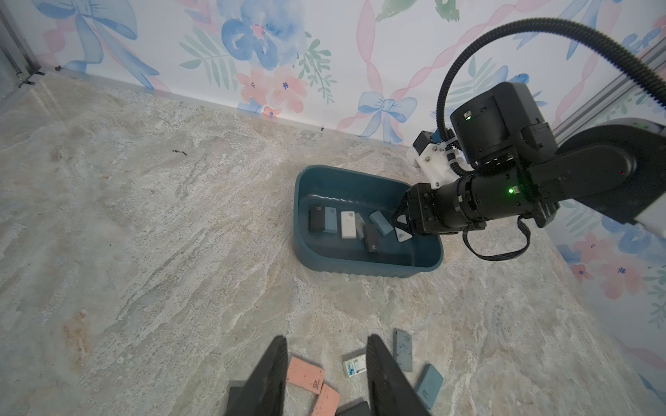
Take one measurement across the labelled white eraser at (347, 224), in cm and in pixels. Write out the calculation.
True size ≈ 4.5 cm
Opposite edges: (347, 211), (348, 238)
Size in pixels = sqrt((348 - 347)^2 + (238 - 211)^2) = 27 px
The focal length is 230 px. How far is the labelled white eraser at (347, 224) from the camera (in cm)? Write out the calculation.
Depth = focal length * true size / size in pixels = 230 * 4.5 / 27 = 38.3 cm
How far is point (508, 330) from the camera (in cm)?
41.4
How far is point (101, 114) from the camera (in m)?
0.387
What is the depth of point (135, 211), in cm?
32.3
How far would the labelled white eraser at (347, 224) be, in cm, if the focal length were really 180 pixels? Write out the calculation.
Depth = focal length * true size / size in pixels = 180 * 4.5 / 27 = 30.0 cm
